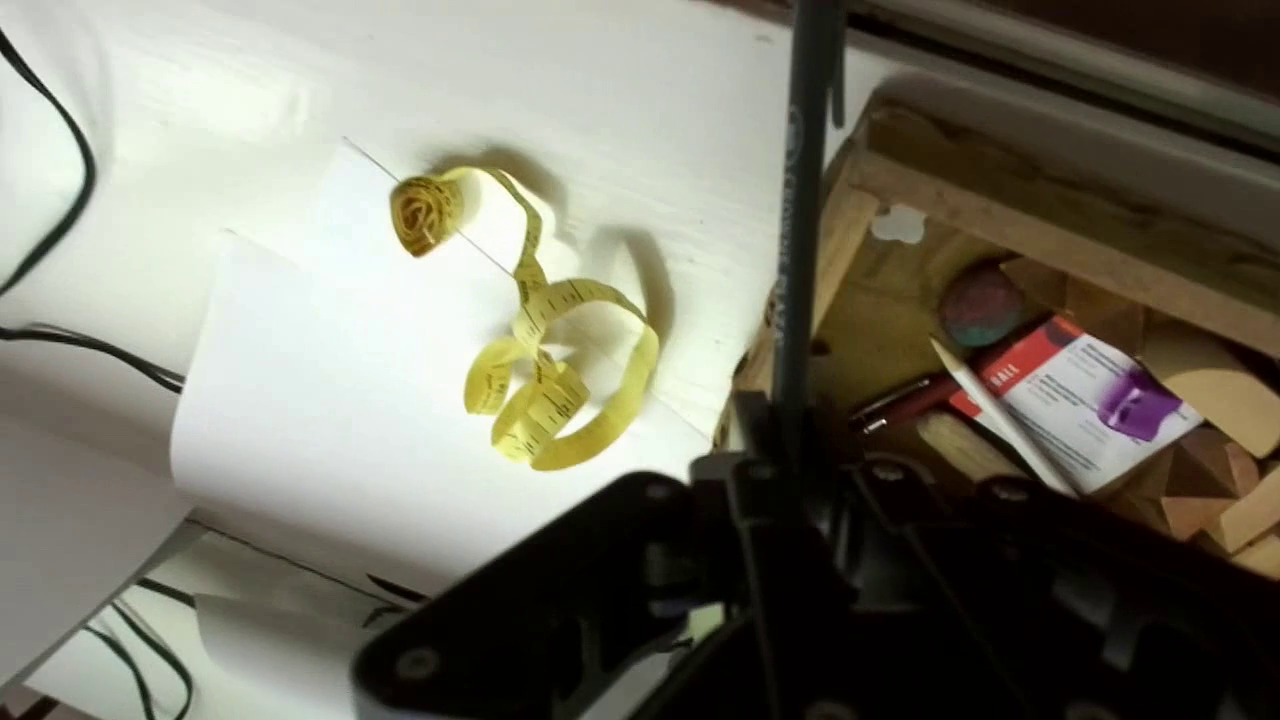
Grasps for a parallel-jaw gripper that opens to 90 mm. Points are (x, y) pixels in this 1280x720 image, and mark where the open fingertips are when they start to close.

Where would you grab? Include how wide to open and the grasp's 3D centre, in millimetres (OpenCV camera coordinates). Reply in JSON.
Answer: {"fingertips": [[484, 234], [593, 346]], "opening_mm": 75, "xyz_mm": [-52, -35, 359]}

